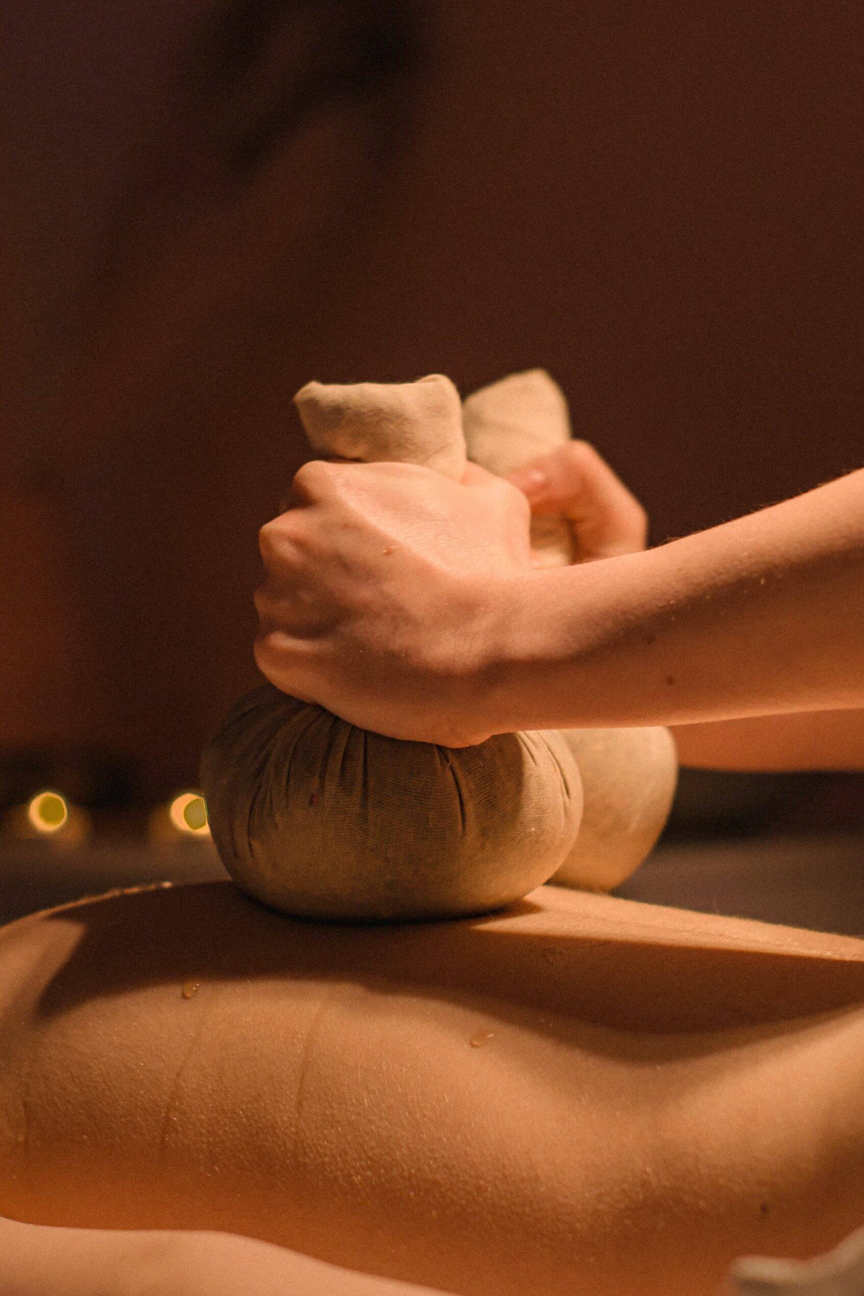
Q: Depth reading at the beige cloth bundle at (424, 795)? Report lengths in mm. No need to be exact. Number only.
A: 465
Q: Guess how far the spot at pixel (509, 1003) is from the lens. Report lengths in mm. No need to be exact. Number only.
A: 424
Q: Report the depth value at the spot at pixel (355, 522). Report lengths in mm. No need to be exact. Number only.
A: 473
Q: Can you measure the spot at pixel (509, 1003) to the beige cloth bundle at (424, 795)? Report lengths in mm. No need to be exact. Number only.
A: 74
Q: Judging from the image, how far is the spot at pixel (355, 522) from the spot at pixel (532, 794)? Report lengths in mm. No need to be exact. Number only.
A: 107
Q: ok so the spot at pixel (558, 649) and the spot at pixel (532, 794), which one is further away from the camera in this shot
A: spot at pixel (532, 794)
